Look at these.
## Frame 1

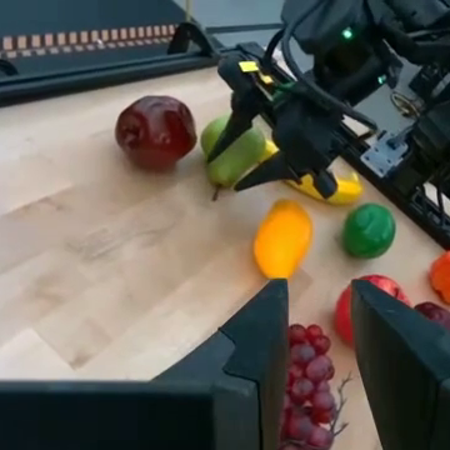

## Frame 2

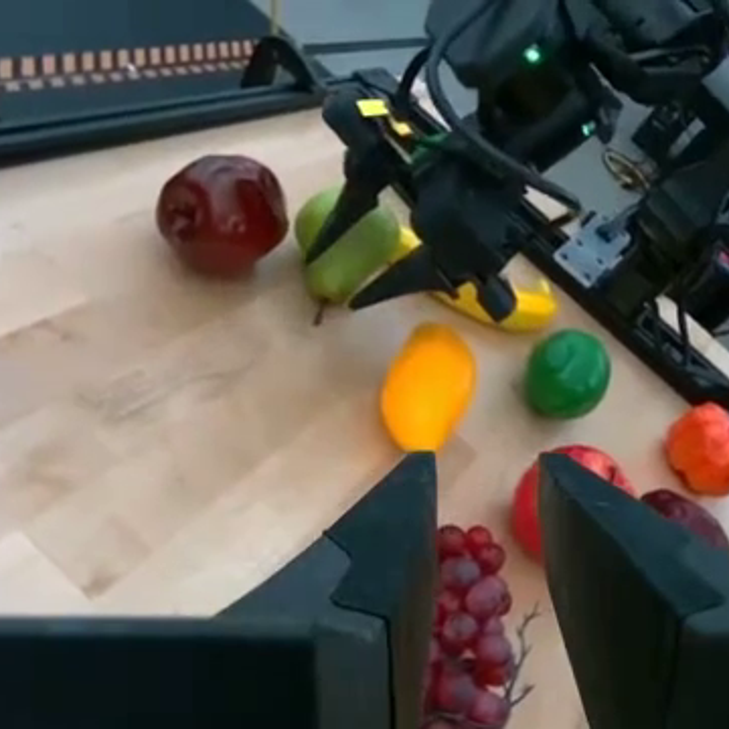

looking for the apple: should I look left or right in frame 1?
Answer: Left
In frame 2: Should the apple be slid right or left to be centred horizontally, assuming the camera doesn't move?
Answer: Right
